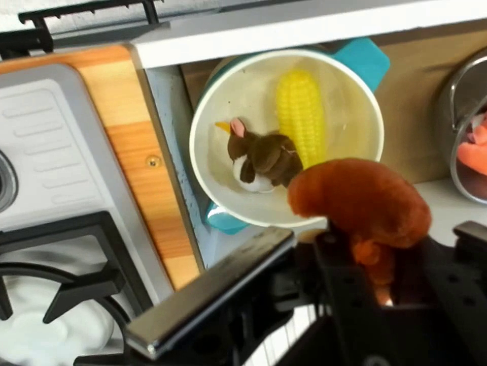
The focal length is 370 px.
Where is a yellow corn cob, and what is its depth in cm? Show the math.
Position in the image: (300, 111)
Edge pixels: (279, 122), (323, 115)
Size in pixels = √((323 - 279)² + (122 - 115)²) = 45 px
Actual size ≈ 3.1 cm
Distance = focal length × actual size / size in pixels = 370 × 3.1 / 45 = 25.5 cm
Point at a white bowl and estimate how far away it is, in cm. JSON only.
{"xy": [241, 89], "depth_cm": 26.5}
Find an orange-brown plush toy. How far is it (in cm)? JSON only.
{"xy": [385, 230], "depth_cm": 12.8}
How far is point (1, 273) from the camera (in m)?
0.20
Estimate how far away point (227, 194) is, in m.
0.25
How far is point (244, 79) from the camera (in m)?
0.26
